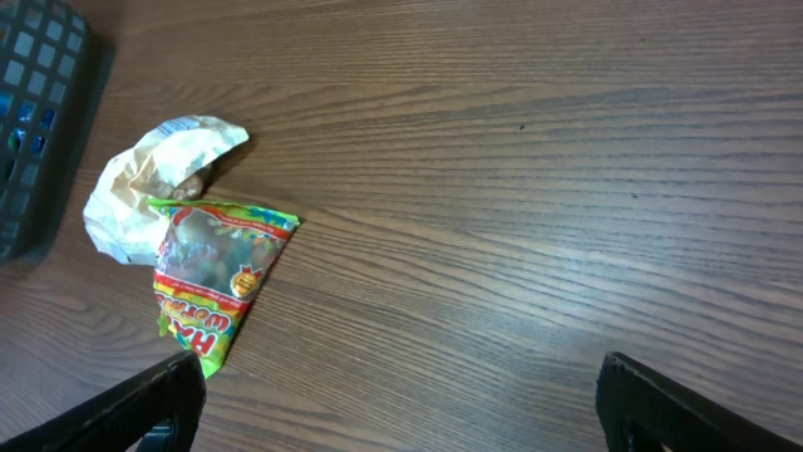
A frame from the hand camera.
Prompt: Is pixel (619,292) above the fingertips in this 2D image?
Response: Yes

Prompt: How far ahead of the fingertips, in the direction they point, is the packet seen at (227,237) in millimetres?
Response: 252mm

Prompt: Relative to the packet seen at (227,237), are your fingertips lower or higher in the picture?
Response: Lower

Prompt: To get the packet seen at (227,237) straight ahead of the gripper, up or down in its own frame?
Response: Down

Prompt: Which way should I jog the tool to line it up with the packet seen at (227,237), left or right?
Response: Left

